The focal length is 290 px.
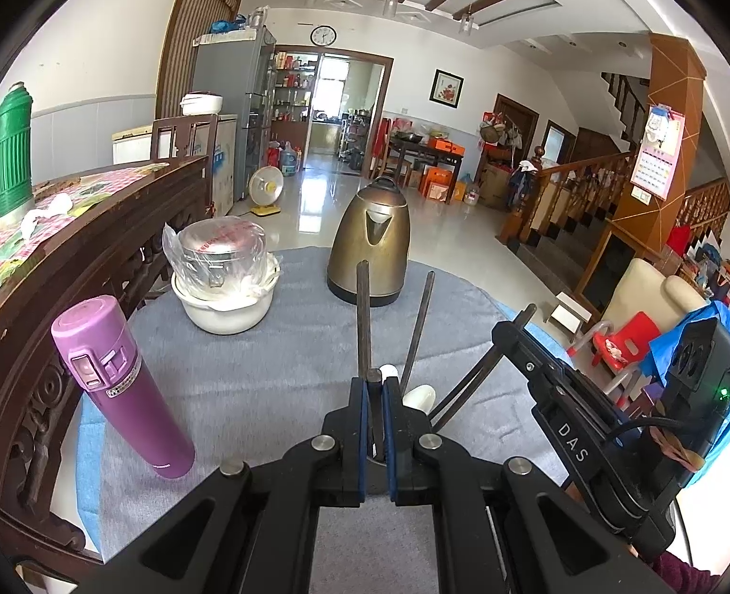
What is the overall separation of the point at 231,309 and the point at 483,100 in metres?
5.139

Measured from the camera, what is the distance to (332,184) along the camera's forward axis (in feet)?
12.163

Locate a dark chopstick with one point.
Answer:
(372, 377)

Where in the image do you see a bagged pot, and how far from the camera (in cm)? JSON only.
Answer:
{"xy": [226, 274], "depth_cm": 36.9}

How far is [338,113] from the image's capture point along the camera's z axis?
402.9 cm

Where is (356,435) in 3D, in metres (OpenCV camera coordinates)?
(-0.003, 0.043, 0.083)

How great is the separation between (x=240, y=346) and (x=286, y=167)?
12.621 ft

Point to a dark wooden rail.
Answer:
(61, 250)

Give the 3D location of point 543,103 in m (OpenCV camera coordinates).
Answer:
(3.183, -3.549, 3.675)

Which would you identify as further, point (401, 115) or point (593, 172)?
point (401, 115)

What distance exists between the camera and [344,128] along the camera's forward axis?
421.7 centimetres

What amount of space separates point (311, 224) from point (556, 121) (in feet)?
16.742

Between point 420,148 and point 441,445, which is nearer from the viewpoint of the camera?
point 441,445

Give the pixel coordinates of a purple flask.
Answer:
(118, 383)

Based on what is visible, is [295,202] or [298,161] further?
[298,161]

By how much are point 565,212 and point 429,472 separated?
371.6 centimetres

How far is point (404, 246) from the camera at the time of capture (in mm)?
534

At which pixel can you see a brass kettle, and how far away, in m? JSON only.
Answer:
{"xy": [370, 241], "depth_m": 0.498}

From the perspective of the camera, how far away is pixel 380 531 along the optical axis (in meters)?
0.238

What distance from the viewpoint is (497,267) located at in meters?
2.456

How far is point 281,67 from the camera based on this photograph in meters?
3.189

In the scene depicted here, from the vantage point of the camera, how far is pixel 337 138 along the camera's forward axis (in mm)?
4344

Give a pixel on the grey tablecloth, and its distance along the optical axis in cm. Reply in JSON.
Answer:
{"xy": [257, 364], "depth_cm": 40.0}
